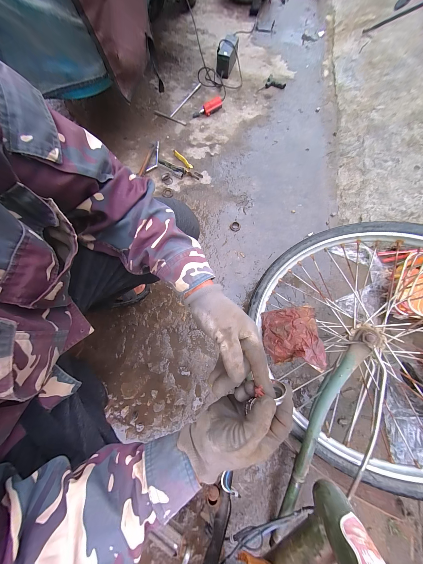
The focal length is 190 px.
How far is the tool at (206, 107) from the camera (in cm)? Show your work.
Opposite edges: (193, 117), (222, 99)
True size parallel to the image plane ≈ 16.5 cm
Size in the image = sqrt((222 - 193)^2 + (117 - 99)^2) = 34 px
Distance = focal length * true size / size in the image = 190 * 16.5 / 34 = 92.2 cm
